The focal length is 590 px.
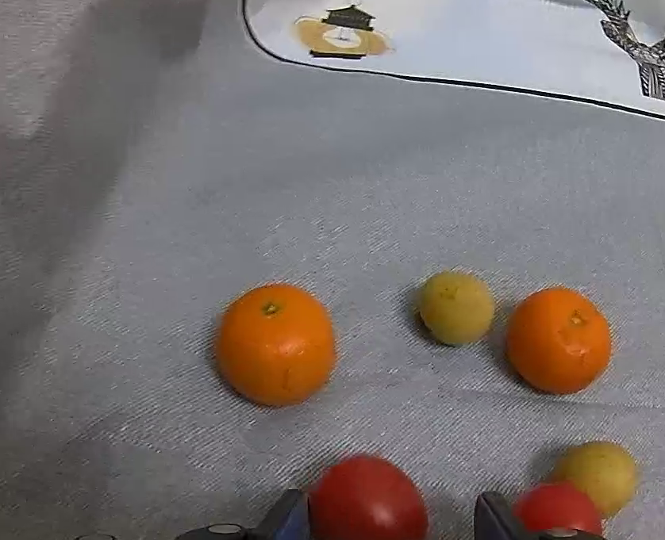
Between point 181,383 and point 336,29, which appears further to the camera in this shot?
point 336,29

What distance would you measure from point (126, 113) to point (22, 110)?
7.8 centimetres

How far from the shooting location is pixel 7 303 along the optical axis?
0.482 ft

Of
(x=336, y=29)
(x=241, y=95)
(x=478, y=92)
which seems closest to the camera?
(x=241, y=95)

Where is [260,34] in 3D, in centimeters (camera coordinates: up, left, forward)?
(13.9, 4.4, 32.5)

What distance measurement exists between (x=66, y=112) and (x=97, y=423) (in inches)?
3.65

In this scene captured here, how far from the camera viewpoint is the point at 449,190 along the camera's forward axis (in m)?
0.264

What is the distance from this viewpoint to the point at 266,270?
22.0cm

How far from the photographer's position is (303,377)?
0.585 feet

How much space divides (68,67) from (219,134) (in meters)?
0.115

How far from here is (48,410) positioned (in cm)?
16.1

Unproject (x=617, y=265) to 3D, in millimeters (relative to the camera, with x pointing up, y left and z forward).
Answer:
(5, -129, 247)

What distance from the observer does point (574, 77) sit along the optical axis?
35.2 centimetres

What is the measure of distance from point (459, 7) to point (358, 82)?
141 mm

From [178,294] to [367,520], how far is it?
106 mm

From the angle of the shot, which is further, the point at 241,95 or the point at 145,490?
the point at 241,95

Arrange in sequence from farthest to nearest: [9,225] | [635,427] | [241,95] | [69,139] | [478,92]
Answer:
[478,92]
[241,95]
[635,427]
[69,139]
[9,225]

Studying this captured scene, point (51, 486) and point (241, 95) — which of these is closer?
point (51, 486)

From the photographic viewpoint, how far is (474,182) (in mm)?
270

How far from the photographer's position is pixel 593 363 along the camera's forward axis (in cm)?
18.8

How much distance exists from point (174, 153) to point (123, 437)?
0.422 feet

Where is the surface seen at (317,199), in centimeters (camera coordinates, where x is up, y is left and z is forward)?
(3.0, 0.7, 24.8)

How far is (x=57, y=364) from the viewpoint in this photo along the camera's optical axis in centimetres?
17.1
